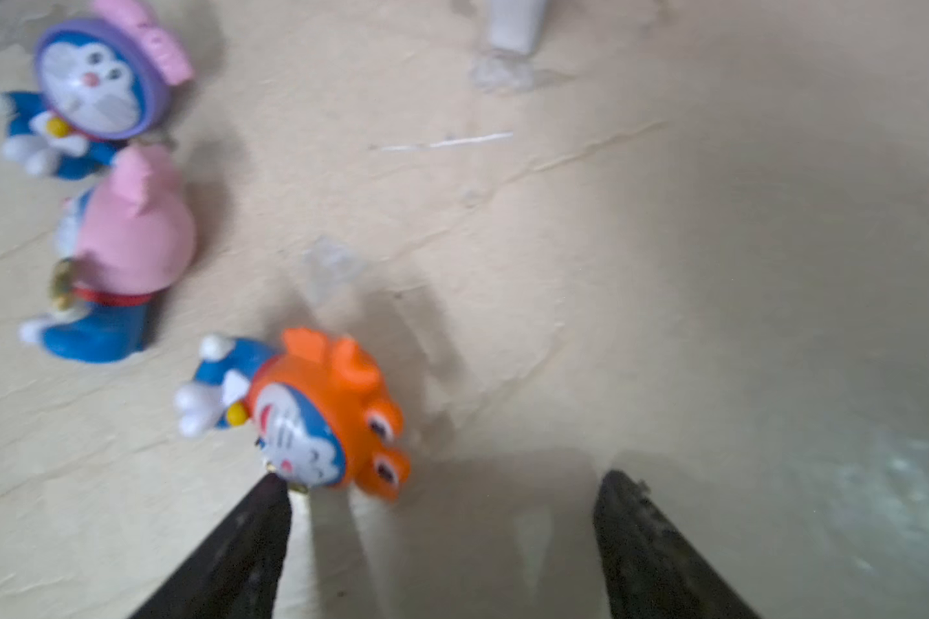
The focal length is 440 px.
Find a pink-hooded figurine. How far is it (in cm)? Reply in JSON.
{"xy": [125, 237], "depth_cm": 10.0}
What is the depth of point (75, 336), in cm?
10.2
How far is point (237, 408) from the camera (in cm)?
9.4
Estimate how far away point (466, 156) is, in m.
0.120
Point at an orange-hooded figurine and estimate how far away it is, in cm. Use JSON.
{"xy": [315, 399], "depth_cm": 8.4}
